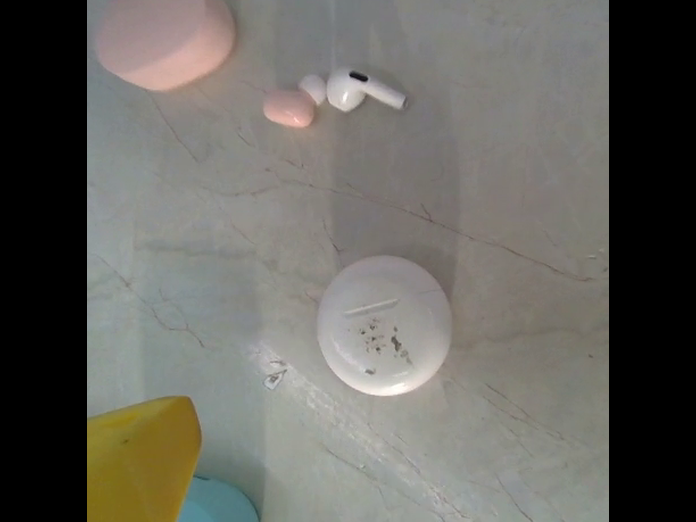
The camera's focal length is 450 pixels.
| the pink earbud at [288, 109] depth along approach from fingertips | 0.119 m. |
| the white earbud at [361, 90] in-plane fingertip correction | Left: 0.021 m / up: 0.052 m. |
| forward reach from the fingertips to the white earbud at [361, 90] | 0.115 m. |
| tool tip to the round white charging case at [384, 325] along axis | 0.060 m. |
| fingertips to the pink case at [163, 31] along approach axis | 0.137 m. |
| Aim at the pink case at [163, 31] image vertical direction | Up. |
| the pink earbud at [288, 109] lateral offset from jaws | Left: 0.051 m. |
